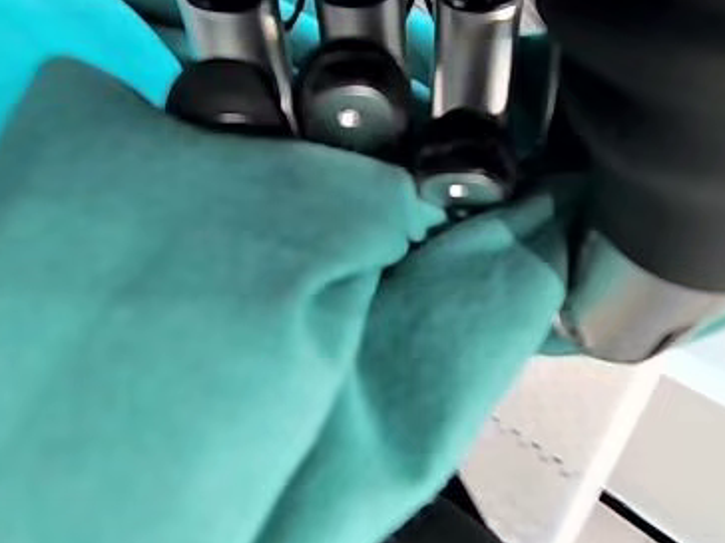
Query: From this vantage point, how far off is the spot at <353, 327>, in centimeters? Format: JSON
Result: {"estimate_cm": 9.3}
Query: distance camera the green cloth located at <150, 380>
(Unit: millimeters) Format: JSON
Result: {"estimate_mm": 84}
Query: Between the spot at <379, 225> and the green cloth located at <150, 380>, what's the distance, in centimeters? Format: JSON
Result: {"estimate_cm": 3.9}
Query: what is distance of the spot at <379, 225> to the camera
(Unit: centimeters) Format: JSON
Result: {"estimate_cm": 9.4}
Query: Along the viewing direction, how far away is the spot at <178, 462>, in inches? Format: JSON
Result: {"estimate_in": 3.2}
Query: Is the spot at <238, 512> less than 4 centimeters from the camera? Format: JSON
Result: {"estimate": false}
